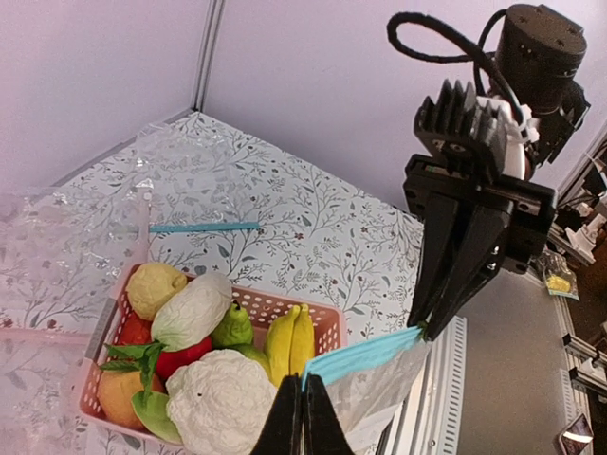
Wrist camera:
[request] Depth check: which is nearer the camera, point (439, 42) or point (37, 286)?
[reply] Point (37, 286)
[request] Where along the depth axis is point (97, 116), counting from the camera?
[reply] 56.0 cm
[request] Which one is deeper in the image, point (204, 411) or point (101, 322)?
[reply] Point (101, 322)
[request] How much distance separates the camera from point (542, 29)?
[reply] 13.1 cm
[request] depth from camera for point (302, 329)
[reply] 40.9 cm
